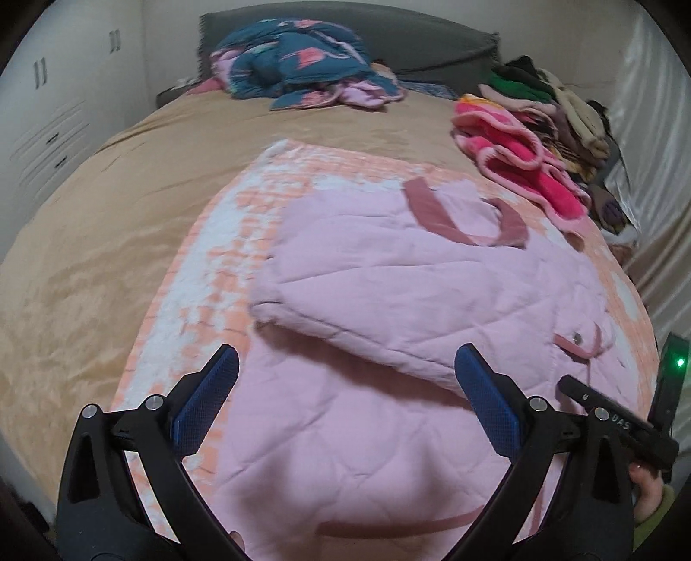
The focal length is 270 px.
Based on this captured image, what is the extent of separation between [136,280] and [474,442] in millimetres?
458

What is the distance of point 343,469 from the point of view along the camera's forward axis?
0.556 feet

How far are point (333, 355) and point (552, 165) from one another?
0.813 m

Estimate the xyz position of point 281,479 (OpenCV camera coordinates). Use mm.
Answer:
(-49, 157, 155)

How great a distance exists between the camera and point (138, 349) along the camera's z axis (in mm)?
230

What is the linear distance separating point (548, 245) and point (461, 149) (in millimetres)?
459

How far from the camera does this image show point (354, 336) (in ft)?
0.617

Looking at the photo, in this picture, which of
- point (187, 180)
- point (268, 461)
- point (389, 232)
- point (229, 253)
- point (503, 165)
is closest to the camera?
point (268, 461)

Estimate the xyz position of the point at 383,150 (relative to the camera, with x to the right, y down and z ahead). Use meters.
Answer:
(0.095, -0.315, 0.615)

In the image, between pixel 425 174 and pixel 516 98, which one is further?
pixel 516 98

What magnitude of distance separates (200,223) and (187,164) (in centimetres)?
28.0

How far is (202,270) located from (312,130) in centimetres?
54.9

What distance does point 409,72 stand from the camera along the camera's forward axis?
4.520 feet

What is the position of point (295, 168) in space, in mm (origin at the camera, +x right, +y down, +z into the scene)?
(-103, -219, 505)

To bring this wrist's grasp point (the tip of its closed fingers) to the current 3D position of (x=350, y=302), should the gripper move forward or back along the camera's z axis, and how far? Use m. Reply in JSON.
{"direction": "forward", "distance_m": 0.069}

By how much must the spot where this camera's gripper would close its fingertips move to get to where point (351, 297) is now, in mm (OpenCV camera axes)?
(5, -18, 71)

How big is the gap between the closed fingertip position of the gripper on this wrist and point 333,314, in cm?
6.5

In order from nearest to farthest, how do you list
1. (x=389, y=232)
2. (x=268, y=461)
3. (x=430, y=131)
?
(x=268, y=461) → (x=389, y=232) → (x=430, y=131)

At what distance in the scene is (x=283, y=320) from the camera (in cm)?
19.6

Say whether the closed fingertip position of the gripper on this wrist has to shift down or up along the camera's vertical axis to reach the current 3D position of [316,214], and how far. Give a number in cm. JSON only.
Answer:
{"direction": "up", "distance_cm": 10.3}

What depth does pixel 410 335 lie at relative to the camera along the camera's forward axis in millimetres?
188

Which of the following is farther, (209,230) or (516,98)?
(516,98)

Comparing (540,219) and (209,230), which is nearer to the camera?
(209,230)

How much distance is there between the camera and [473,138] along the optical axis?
2.053ft

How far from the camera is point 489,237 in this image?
39.2 cm

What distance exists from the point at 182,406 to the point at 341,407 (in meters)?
0.165

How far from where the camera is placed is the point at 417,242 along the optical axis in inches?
10.89
